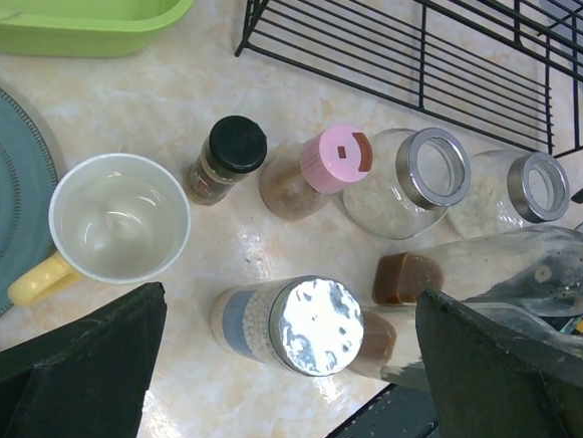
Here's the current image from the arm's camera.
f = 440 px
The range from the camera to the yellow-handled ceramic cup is 35 cm.
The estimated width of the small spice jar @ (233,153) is 4 cm.
